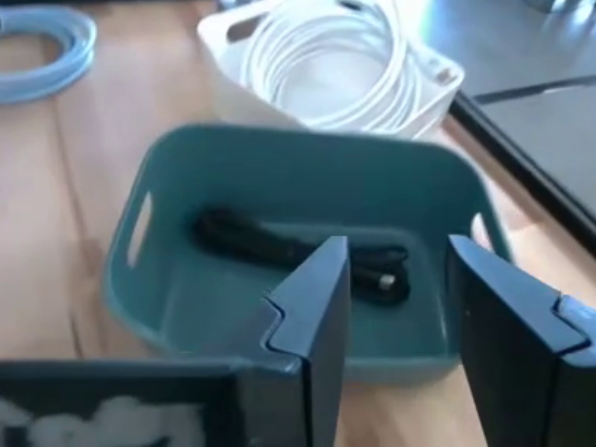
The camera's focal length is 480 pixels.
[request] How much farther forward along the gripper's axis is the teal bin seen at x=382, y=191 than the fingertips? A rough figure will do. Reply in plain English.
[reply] About 22 cm along the axis.
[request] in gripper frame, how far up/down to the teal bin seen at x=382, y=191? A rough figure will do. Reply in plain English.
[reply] Shift 7 cm down.
